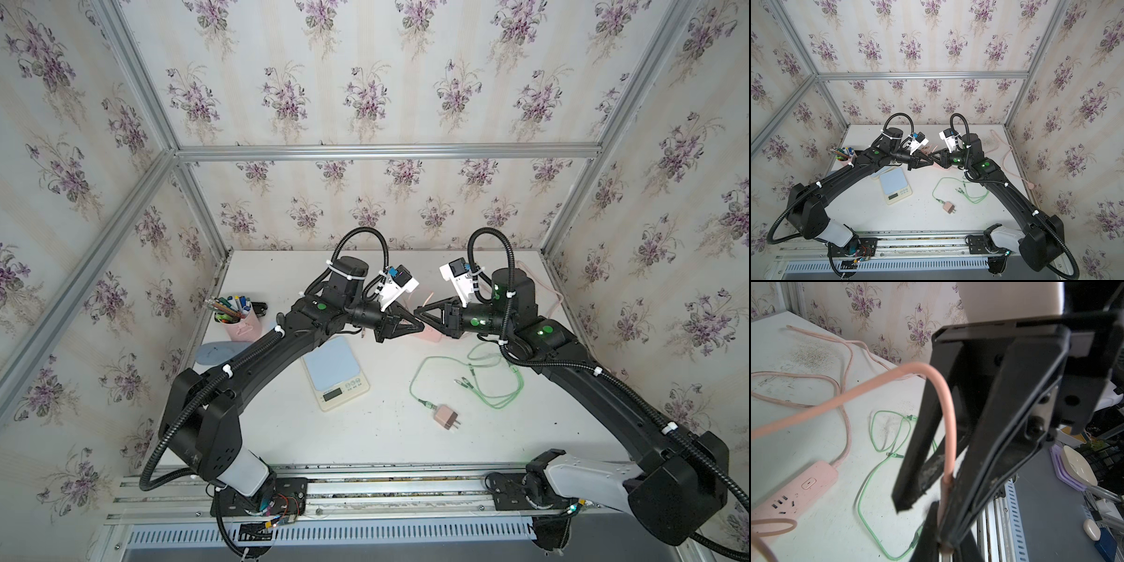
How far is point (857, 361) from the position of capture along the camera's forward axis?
52.4cm

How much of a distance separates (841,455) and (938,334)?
0.337m

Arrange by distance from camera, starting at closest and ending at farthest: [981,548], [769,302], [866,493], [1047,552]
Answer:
1. [866,493]
2. [981,548]
3. [1047,552]
4. [769,302]

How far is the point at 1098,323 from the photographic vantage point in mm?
61

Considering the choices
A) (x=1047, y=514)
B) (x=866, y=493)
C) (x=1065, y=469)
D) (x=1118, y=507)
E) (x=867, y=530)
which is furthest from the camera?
(x=1118, y=507)

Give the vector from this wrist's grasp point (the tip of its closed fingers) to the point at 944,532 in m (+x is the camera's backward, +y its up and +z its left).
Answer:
(0.034, 0.009, 0.003)

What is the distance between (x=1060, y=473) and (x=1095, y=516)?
0.170 m

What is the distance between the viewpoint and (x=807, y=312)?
0.594 m

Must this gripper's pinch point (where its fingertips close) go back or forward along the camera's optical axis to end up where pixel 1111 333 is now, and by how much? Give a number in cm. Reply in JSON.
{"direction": "back", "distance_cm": 3.6}

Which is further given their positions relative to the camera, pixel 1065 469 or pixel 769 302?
pixel 1065 469

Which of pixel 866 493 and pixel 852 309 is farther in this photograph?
pixel 852 309

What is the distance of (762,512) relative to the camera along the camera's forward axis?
246 millimetres

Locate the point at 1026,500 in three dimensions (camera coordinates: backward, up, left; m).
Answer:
(-0.472, -0.227, -0.277)

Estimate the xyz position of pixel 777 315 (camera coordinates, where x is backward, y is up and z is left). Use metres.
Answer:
(-0.502, 0.302, 0.482)

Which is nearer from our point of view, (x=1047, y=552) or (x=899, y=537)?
(x=899, y=537)

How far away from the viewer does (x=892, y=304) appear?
53.8 cm

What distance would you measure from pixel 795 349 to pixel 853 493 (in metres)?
0.416

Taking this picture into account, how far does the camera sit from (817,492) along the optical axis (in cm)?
27.7

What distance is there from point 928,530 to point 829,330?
30.79 inches

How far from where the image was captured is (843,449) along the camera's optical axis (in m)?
0.353

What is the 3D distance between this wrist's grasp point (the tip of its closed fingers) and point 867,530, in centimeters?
26.8

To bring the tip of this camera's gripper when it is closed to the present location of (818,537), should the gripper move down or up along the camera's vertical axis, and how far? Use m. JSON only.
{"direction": "down", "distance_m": 0.122}

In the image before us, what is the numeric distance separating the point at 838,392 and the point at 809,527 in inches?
11.16

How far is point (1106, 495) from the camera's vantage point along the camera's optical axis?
632mm

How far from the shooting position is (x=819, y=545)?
25.9cm

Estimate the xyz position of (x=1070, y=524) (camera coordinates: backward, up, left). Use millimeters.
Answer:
(-485, -310, -430)

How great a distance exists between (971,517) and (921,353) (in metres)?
0.647
